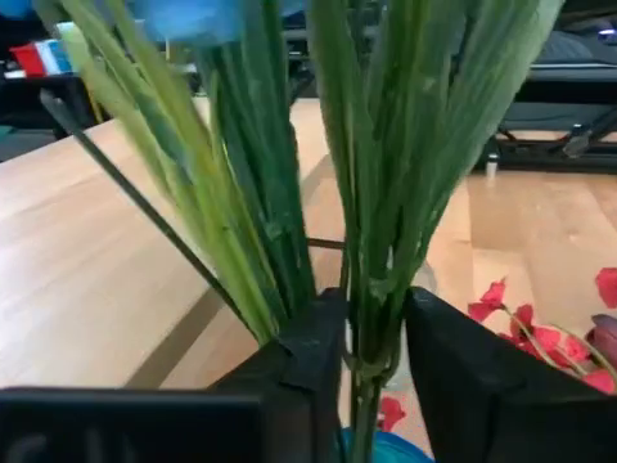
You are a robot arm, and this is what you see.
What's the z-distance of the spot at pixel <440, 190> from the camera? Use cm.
Close to 9.1 cm.

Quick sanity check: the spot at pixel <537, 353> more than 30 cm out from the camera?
No.

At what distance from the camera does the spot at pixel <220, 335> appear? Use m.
I'd estimate 0.329 m.

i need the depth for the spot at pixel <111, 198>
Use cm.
It's about 19.9 cm away.

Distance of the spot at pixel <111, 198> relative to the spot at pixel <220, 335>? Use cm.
Estimated: 16.4 cm.

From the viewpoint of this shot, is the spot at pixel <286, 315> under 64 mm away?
No.

